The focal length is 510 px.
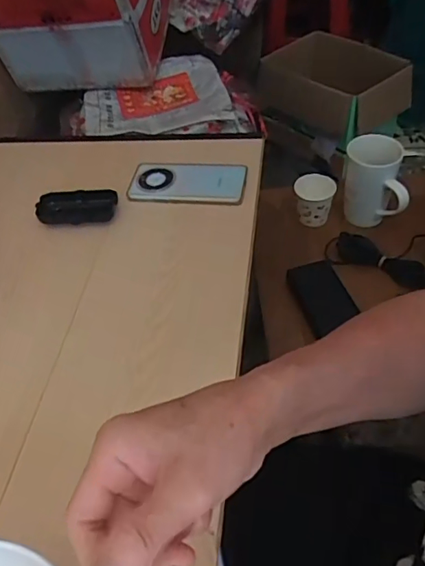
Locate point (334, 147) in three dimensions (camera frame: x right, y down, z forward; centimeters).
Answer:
(39.5, -44.3, 164.1)

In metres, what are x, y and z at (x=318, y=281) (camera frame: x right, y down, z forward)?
(0.173, -0.004, 0.839)

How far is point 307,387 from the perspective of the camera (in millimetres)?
307

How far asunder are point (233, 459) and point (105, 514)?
75 mm

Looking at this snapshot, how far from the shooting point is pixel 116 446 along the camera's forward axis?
266 millimetres

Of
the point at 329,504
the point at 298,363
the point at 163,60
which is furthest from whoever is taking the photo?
the point at 163,60

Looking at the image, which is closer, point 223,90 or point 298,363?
point 298,363

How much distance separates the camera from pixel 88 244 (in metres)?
0.642

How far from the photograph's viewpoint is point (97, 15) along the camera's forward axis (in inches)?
38.77

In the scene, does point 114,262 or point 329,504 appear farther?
point 114,262

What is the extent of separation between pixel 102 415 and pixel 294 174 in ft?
4.229

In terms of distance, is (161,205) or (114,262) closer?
(114,262)

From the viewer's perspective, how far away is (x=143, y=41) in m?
1.109

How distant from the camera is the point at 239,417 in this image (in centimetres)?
27.2

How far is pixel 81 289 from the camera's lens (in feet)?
1.953

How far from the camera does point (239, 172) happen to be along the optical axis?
0.720m

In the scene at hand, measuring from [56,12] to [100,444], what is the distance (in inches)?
39.82

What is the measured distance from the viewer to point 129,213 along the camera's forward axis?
68.0 cm

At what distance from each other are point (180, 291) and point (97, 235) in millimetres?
146

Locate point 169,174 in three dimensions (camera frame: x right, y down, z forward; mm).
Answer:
(-62, -158, 723)

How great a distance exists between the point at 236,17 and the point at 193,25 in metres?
0.131

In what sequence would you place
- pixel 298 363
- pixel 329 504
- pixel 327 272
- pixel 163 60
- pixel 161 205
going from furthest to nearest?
pixel 163 60 → pixel 327 272 → pixel 161 205 → pixel 329 504 → pixel 298 363
